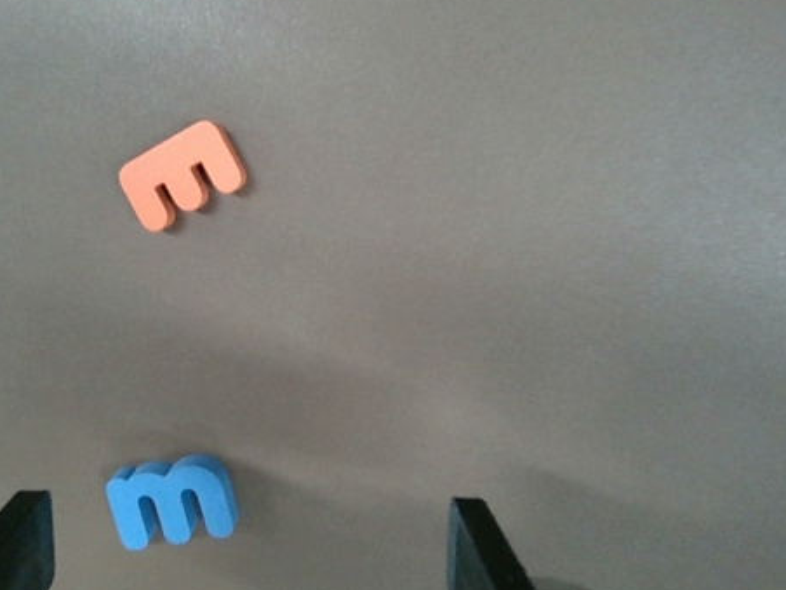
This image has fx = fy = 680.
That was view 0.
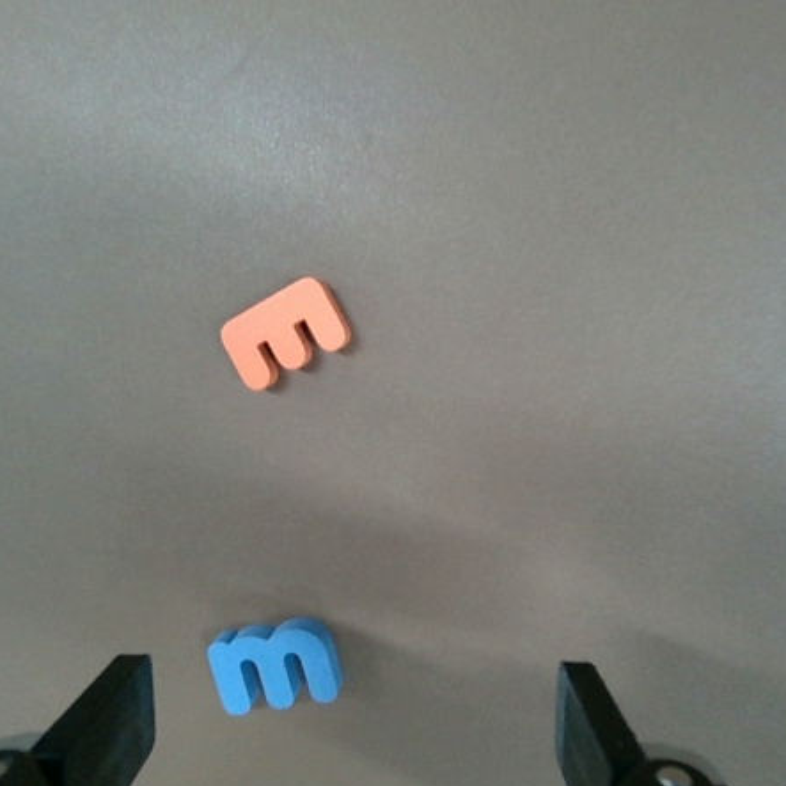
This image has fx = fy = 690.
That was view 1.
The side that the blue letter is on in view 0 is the left.
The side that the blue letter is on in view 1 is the left.
